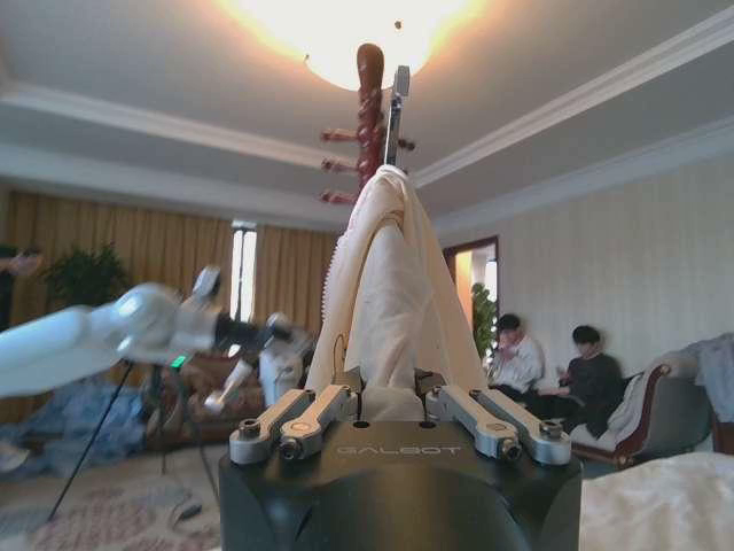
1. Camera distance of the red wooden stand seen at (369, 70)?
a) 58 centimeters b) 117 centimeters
b
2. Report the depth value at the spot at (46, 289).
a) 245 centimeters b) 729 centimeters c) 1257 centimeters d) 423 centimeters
d
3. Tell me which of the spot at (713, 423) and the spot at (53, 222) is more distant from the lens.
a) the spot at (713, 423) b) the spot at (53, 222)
b
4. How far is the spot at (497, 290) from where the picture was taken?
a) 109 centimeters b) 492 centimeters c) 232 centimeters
b
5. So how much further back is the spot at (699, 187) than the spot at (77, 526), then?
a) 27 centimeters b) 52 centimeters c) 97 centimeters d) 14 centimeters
c
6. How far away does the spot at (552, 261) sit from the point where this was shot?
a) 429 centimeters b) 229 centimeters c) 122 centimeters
a
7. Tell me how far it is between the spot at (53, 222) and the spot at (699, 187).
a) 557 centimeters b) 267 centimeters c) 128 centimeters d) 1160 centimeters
a
